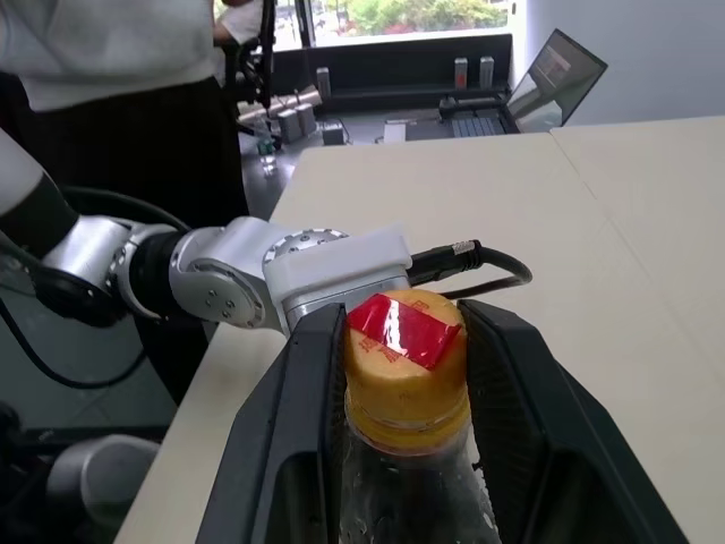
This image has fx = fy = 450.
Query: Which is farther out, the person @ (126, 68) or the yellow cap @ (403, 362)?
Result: person
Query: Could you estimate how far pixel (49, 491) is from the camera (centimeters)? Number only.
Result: 38.3
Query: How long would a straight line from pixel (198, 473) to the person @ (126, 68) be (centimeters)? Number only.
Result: 66.2
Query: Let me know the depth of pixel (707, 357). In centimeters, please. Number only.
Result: 31.4
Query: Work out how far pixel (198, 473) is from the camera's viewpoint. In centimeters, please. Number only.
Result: 29.0
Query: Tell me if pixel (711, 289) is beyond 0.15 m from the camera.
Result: yes
